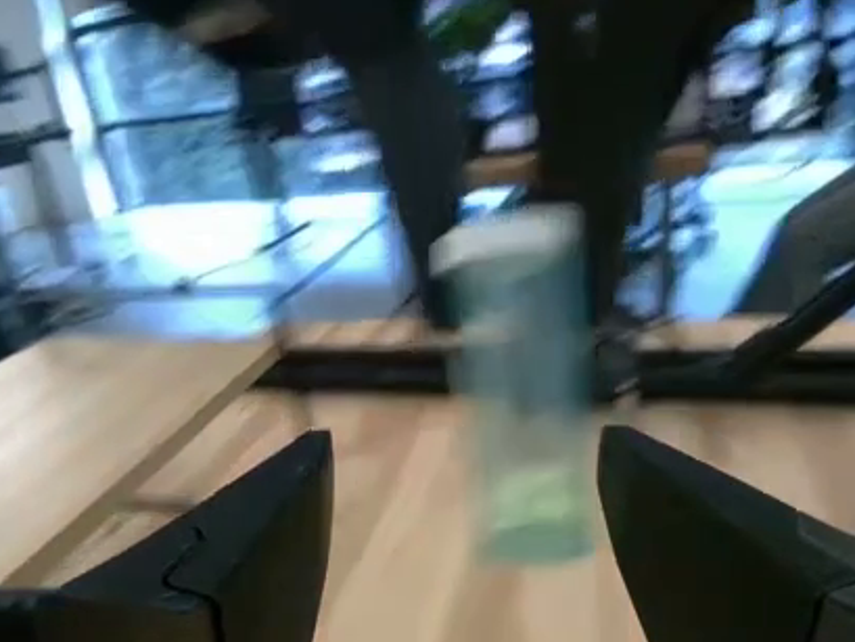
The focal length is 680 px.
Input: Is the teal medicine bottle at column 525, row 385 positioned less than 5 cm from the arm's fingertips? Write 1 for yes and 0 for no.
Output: 1
